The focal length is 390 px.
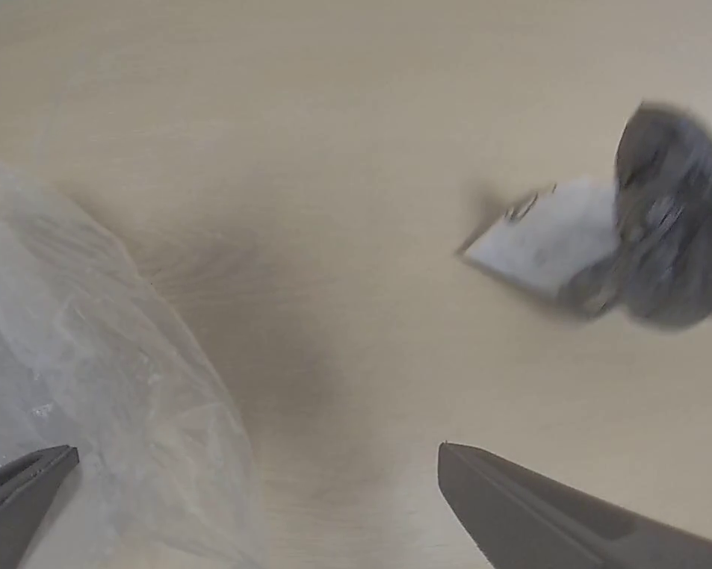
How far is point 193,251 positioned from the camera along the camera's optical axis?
0.270 meters

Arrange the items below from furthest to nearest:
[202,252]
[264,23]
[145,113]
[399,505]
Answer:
[264,23] > [145,113] > [202,252] > [399,505]

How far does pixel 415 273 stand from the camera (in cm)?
28.0

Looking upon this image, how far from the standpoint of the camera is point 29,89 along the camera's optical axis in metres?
0.312

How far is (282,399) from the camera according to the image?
9.72 inches

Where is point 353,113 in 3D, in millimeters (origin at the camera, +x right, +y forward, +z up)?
(3, 319, 145)

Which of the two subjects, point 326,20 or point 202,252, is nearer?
point 202,252

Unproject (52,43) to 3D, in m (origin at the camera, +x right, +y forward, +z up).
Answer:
(-0.369, 0.337, 0.312)

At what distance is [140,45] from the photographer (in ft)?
1.103

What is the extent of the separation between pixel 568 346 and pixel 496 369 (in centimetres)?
6.1

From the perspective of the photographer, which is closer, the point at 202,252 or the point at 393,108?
the point at 202,252

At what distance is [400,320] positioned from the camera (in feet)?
0.884

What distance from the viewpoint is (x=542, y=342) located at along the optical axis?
0.898ft

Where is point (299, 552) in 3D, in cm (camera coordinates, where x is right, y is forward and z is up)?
(-2.7, 21.8, -17.0)

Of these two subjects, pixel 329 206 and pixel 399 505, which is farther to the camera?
pixel 329 206

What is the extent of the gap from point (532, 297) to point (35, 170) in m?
0.447

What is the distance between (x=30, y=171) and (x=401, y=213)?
13.74 inches

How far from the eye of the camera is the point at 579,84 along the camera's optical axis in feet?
1.167

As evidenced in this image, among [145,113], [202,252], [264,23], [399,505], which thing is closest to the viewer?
[399,505]

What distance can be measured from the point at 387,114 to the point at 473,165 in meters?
0.083

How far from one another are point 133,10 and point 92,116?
0.183m

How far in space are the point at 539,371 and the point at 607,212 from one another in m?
0.114

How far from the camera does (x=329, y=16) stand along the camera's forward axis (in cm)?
36.0
